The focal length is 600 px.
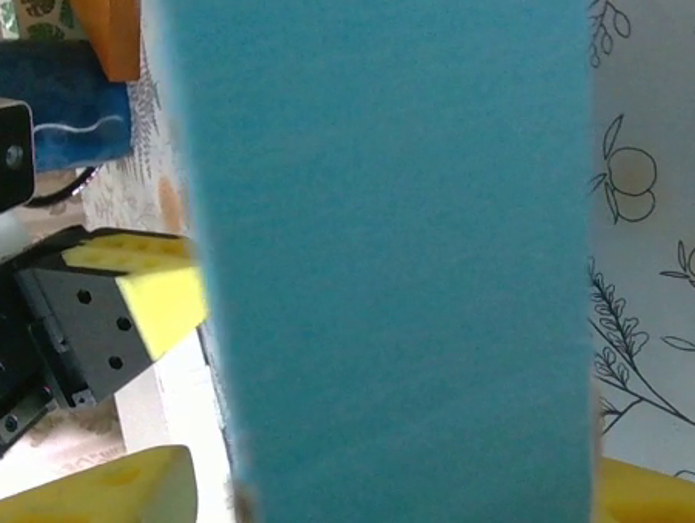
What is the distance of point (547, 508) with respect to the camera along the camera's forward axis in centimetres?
6.2

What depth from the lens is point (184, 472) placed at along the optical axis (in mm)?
87

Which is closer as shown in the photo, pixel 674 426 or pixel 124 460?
pixel 124 460

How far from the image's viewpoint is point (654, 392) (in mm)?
113

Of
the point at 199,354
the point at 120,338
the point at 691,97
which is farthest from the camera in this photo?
the point at 199,354

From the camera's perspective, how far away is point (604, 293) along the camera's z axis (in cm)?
11.8

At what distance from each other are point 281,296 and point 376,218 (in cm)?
1.0

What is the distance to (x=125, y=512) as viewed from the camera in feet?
0.23

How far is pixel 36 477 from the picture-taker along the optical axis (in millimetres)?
724

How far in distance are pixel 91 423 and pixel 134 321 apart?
621 millimetres

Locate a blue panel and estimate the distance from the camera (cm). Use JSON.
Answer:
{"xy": [384, 182], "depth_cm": 5.0}

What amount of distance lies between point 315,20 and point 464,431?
0.127 ft

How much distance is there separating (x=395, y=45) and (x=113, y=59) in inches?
13.89

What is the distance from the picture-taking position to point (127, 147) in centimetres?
41.8

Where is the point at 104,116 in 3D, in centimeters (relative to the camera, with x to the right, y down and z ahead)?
(-16.0, -9.5, 39.0)

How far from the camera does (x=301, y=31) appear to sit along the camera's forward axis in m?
0.05

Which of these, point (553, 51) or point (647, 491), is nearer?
point (553, 51)

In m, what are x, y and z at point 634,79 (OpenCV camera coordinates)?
(0.050, -0.032, 0.103)
